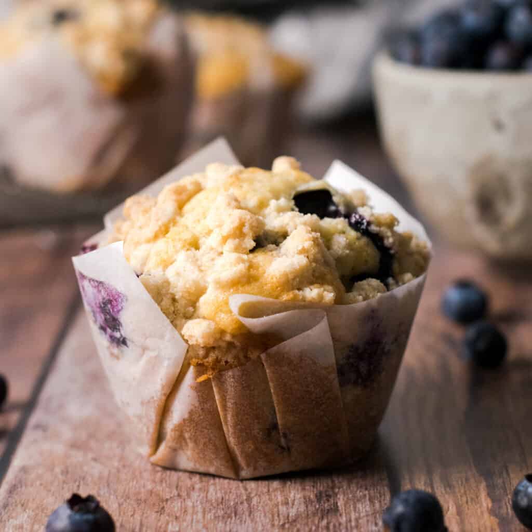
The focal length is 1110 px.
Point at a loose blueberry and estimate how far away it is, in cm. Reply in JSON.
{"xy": [484, 345], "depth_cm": 31.1}
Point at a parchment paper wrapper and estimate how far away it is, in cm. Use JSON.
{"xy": [260, 393], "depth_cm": 24.5}
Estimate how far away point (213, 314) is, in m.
0.237
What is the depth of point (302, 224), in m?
0.250
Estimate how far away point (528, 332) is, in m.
0.335
